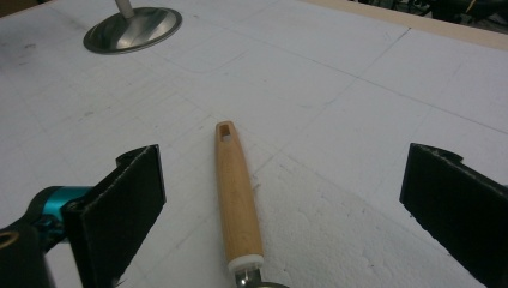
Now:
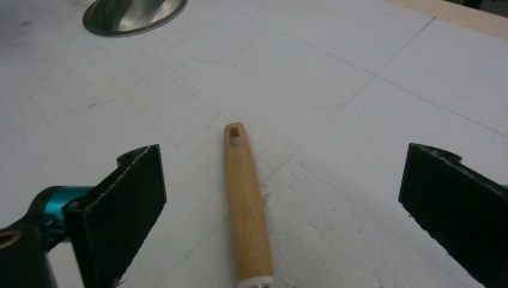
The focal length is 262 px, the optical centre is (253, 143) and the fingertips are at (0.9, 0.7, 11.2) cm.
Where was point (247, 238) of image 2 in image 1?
[237, 220]
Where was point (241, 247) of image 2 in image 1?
[230, 229]
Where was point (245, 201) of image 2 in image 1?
[234, 187]
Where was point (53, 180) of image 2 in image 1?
[48, 181]
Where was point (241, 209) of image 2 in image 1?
[231, 195]
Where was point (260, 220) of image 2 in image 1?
[250, 205]
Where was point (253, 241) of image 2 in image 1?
[242, 223]
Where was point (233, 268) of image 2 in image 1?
[223, 253]
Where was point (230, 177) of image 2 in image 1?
[221, 168]
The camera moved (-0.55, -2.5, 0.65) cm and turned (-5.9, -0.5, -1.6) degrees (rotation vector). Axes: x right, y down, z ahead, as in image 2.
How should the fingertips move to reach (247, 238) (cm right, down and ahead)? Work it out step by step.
Same point in image 1: (237, 220)
Lens distortion: small
Corrected for the turn = (237, 220) rotated by (5.9, 0.5, 1.6) degrees = (238, 191)
Disparity in y = 191 - 238 = -47 px
Pixels from centre = 191 - 143 = 48 px
Depth = (focal length × move down - pixels from centre × move ahead) / disparity = (262 × (-2.5) - 48 × 0.65) / (-47) = (-655 - 31.2) / (-47) = -686.2 / (-47) = 14.6 cm
Right of the camera = (x - centre x) × depth / focal length = (247 - 253) × 14.6 / 262 = -0.3 cm
Down from the camera = (y - centre y) × depth / focal length = (238 - 143) × 14.6 / 262 = 5.3 cm
Offset = (right, down, depth) - fingertips = (-0.3, 5.3, 14.6) - (0.9, 0.7, 11.2) = (-1.2, 4.6, 3.4) cm
Would closing now pinch that exact spot? no
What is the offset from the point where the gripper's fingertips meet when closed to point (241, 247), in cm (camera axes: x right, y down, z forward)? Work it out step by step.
Same point in image 1: (230, 229)
Lens distortion: small
Corrected for the turn = (230, 229) rotated by (5.9, 0.5, 1.6) degrees = (231, 199)
Disparity in y = 199 - 247 = -48 px
Pixels from centre = 199 - 143 = 56 px
Depth = (focal length × move down - pixels from centre × move ahead) / disparity = (262 × (-2.5) - 56 × 0.65) / (-48) = (-655 - 36.4) / (-48) = -691.4 / (-48) = 14.4 cm
Right of the camera = (x - centre x) × depth / focal length = (241 - 253) × 14.4 / 262 = -0.7 cm
Down from the camera = (y - centre y) × depth / focal length = (247 - 143) × 14.4 / 262 = 5.7 cm
Offset = (right, down, depth) - fingertips = (-0.7, 5.7, 14.4) - (0.9, 0.7, 11.2) = (-1.6, 5.0, 3.2) cm
Would closing now pinch that exact spot? no
